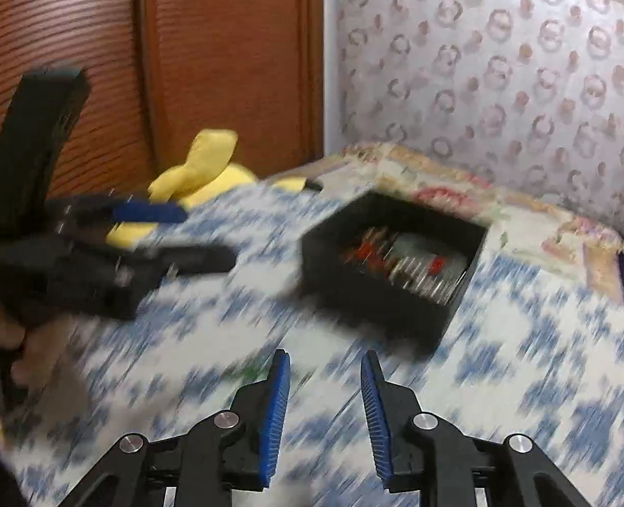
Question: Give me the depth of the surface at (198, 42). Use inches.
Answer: About 30.3in.

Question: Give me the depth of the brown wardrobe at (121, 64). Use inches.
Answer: About 25.2in.

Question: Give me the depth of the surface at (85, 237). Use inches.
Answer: About 4.8in.

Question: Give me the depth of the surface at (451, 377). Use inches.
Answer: About 7.8in.

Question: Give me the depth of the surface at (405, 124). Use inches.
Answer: About 78.2in.

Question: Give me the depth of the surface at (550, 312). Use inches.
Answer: About 9.4in.

